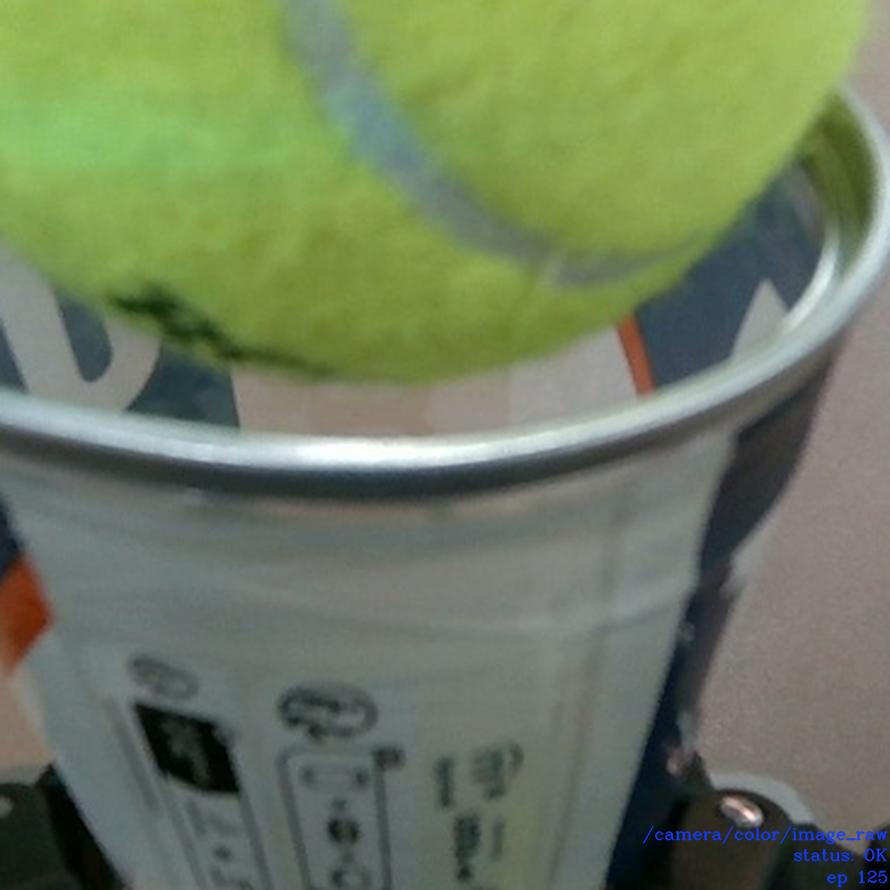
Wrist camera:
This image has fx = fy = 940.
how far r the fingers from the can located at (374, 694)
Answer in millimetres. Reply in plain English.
From the end effector fingertips to the can located at (374, 694) it is 106mm.
